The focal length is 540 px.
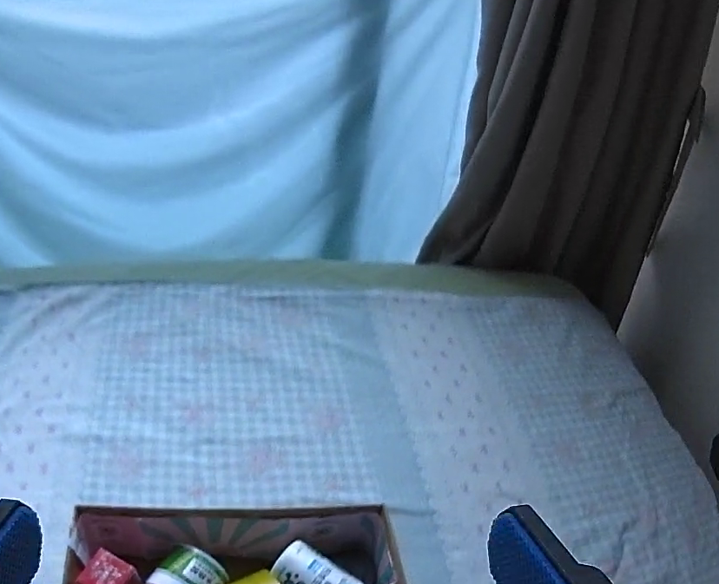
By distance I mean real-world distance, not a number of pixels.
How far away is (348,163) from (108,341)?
0.609 metres

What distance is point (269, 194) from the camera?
1.091 m

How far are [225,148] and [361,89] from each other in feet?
0.955

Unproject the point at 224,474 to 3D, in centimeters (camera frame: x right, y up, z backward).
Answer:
(-15.6, -21.4, -58.9)

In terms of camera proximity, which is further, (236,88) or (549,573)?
(236,88)

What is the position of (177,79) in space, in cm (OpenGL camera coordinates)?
(-32.0, 40.5, -90.1)

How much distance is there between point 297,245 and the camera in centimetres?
117.7

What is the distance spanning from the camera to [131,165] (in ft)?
3.196

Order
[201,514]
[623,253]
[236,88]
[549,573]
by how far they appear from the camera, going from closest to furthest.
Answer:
1. [549,573]
2. [201,514]
3. [236,88]
4. [623,253]

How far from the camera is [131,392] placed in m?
0.655

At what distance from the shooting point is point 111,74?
0.860 metres

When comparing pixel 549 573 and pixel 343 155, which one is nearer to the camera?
pixel 549 573

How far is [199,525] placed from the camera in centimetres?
46.0

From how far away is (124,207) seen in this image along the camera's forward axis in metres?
1.021

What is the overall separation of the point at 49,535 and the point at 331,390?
41.4cm

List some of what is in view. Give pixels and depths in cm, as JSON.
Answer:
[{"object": "green-and-white jar", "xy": [191, 581], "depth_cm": 42.0}, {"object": "blue cloth", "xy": [161, 91], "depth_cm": 90.7}, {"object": "bed", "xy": [267, 395], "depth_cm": 69.7}]

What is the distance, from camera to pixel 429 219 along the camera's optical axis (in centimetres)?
121.8

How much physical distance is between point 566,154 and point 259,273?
61.4 centimetres
